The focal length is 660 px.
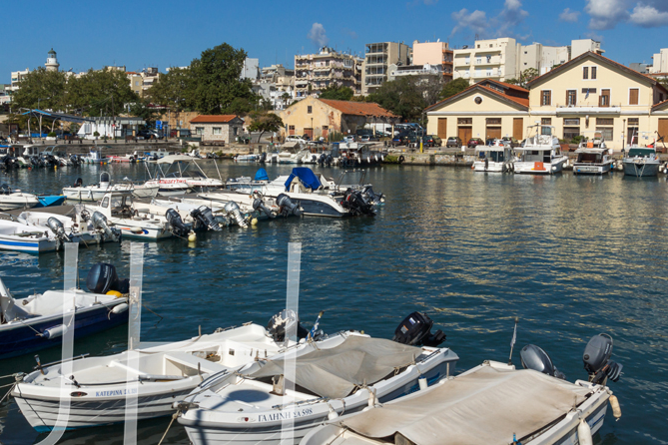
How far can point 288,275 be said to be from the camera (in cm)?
1815

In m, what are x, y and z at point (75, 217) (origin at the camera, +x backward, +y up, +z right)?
(-24.19, 0.20, -9.67)

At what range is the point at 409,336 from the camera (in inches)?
448

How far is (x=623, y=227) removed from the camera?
28929mm

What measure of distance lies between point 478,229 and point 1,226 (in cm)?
1882

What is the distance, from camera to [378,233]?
89.7ft

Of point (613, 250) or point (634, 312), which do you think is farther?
point (613, 250)

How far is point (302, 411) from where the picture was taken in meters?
8.22

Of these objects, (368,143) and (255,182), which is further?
(368,143)

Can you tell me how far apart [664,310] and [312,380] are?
11.2 metres

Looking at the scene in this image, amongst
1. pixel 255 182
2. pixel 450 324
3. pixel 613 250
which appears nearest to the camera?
pixel 450 324

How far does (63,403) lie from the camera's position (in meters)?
8.60

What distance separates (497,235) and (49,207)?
19.4 m

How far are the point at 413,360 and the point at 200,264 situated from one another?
39.2ft

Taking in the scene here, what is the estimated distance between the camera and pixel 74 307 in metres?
12.5

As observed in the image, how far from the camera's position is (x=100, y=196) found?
32721 millimetres

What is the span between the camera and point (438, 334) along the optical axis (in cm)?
1164

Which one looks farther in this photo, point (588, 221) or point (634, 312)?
point (588, 221)

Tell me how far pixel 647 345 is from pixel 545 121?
61619 millimetres

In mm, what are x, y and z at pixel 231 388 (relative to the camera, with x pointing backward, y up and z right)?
(-8720, -2221, -1376)

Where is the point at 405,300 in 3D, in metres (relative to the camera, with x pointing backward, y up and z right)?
(-16.82, -2.00, 1.82)

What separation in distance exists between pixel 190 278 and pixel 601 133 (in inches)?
2399

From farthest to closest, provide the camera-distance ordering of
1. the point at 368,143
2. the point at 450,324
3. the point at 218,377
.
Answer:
the point at 368,143 → the point at 450,324 → the point at 218,377
